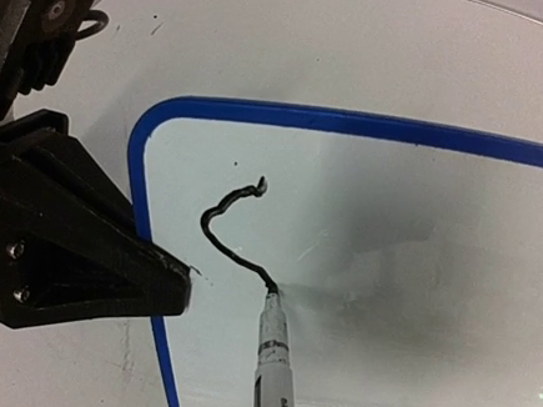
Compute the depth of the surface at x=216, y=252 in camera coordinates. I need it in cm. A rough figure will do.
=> 14 cm
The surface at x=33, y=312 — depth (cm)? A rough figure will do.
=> 14 cm
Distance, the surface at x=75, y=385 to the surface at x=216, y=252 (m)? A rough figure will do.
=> 0.22 m
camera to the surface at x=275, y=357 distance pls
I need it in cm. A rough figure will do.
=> 11 cm
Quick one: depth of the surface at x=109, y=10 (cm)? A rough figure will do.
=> 54 cm
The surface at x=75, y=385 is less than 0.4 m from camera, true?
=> yes
